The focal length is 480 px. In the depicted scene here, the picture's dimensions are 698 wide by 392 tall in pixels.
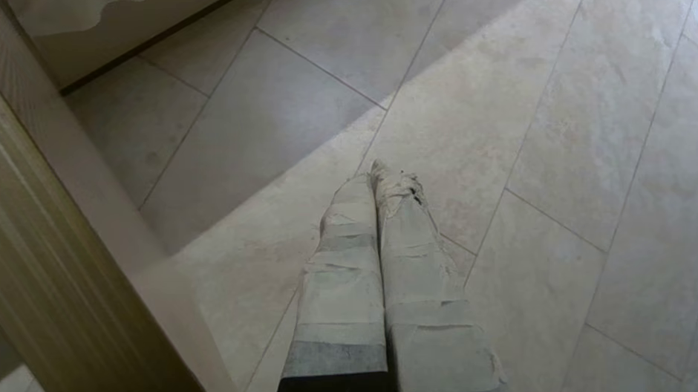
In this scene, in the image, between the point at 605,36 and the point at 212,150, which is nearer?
the point at 212,150

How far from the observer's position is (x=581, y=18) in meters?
1.254

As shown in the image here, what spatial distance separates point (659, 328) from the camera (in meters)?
1.117

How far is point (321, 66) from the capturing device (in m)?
1.087

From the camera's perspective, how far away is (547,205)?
113.7 centimetres

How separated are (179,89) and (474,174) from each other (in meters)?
0.673

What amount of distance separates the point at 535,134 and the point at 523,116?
0.049 metres

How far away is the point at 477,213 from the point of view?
109.1cm

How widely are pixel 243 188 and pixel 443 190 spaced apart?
442mm

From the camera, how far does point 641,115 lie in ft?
4.035

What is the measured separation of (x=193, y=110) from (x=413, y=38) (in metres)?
0.549

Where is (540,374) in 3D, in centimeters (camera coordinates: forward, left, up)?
(102.5, -41.2, -38.5)

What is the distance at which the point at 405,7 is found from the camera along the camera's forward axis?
1178 mm

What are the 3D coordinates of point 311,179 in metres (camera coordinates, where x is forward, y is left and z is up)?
(1.032, 0.082, 0.036)

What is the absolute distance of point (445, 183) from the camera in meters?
1.091

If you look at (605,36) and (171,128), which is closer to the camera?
(171,128)

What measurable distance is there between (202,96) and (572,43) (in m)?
0.921

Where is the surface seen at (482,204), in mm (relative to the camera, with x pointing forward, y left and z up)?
(1099, -303, -20)

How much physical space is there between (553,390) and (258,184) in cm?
77.1

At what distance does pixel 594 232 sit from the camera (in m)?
1.146
